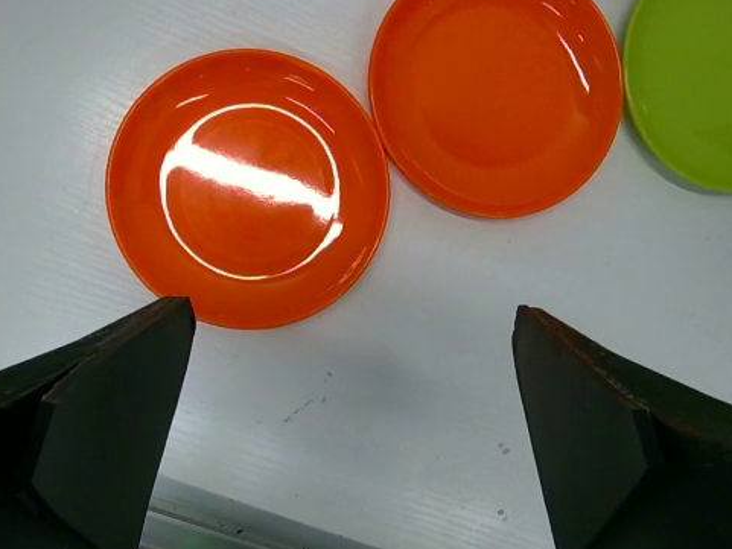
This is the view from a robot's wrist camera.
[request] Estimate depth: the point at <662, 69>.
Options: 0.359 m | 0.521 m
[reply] 0.359 m
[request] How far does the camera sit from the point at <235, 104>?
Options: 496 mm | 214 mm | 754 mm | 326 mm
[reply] 326 mm
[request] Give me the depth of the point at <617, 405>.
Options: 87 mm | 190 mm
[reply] 87 mm
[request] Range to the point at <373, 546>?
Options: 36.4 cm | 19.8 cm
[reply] 36.4 cm
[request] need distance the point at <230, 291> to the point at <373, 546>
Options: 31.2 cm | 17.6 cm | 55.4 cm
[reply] 17.6 cm
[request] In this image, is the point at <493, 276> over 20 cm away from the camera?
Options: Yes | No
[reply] Yes
